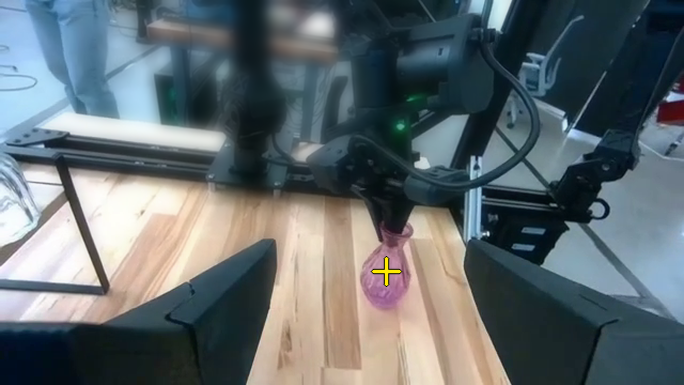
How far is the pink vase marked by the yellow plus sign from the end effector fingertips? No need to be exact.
303 millimetres

